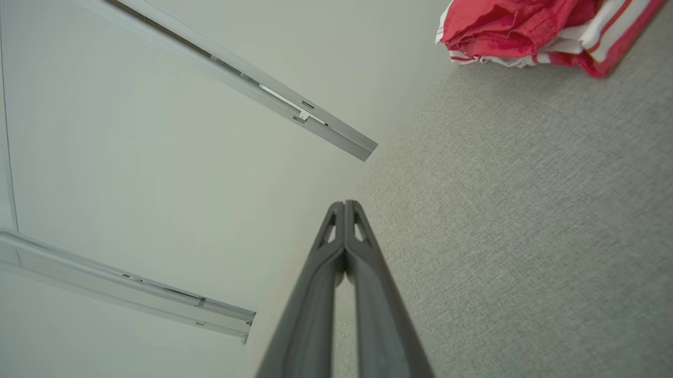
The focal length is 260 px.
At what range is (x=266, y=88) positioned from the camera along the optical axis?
701 millimetres

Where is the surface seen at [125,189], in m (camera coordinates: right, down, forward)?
(-0.739, 0.007, 0.883)

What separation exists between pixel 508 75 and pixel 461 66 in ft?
0.312

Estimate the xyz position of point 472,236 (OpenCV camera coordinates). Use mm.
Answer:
(104, 38, 200)

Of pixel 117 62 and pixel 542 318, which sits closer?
pixel 542 318

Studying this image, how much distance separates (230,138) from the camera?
2.567ft

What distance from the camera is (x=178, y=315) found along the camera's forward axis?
4.032ft

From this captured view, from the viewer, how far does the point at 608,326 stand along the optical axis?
119mm

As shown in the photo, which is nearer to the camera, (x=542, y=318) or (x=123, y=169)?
(x=542, y=318)

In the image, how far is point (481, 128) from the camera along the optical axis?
243 millimetres

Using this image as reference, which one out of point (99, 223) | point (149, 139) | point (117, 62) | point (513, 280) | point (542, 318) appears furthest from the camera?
point (99, 223)

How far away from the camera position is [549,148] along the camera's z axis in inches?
6.98

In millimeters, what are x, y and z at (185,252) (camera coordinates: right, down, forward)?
(-627, 266, 1057)

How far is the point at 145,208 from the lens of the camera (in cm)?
93.0

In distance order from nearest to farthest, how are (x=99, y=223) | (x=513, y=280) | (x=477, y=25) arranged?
1. (x=513, y=280)
2. (x=477, y=25)
3. (x=99, y=223)

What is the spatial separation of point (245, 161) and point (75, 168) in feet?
1.941

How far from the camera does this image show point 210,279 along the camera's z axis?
3.794ft

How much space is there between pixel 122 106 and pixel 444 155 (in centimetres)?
88.3

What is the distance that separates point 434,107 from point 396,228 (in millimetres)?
171

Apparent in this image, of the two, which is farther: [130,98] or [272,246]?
[272,246]

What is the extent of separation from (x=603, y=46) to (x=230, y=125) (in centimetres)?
78.0

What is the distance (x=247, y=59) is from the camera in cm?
65.4

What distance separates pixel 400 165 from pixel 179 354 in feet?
4.716
